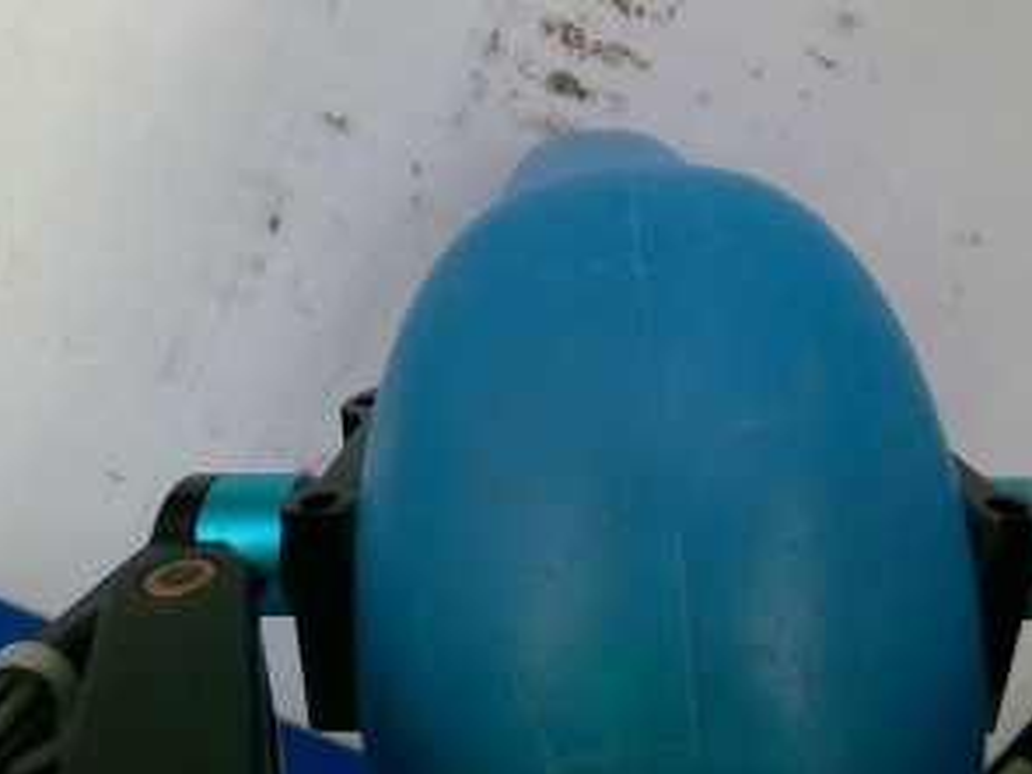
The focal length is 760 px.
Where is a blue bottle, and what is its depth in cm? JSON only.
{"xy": [669, 586], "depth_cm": 6.5}
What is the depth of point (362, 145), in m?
0.200
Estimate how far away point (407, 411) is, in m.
0.077
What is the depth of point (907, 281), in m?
0.213
